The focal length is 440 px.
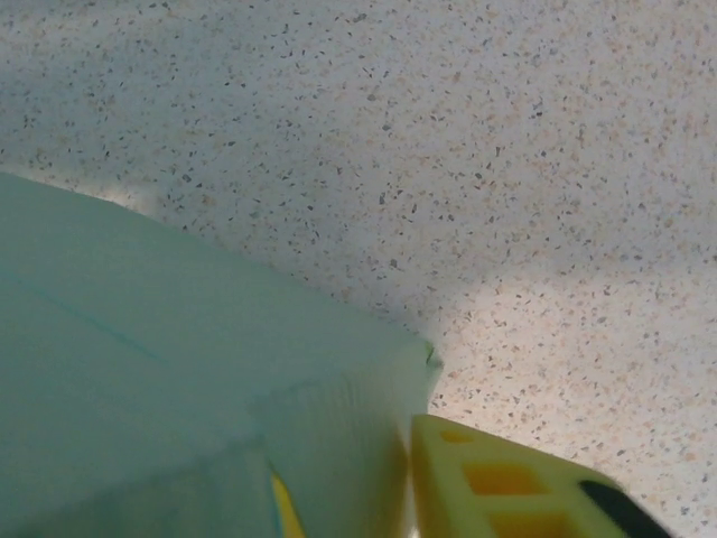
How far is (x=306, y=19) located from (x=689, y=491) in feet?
0.94

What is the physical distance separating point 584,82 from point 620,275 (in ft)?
0.32

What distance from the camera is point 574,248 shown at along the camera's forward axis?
0.20m

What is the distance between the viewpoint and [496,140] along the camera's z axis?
213 mm

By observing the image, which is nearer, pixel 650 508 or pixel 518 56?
pixel 650 508

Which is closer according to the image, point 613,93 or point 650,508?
point 650,508

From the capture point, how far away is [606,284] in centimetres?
20.2

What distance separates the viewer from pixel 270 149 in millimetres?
218

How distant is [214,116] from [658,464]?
0.27 metres

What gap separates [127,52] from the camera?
0.23 meters

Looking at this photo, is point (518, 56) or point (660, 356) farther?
point (518, 56)

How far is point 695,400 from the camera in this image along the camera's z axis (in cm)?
19.4

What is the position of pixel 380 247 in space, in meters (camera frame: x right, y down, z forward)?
(0.010, -0.013, 0.210)

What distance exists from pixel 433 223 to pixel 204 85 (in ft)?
0.45

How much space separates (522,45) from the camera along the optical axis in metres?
0.22

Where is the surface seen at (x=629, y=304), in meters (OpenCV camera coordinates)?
(0.124, 0.014, 0.200)

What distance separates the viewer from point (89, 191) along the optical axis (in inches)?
8.69
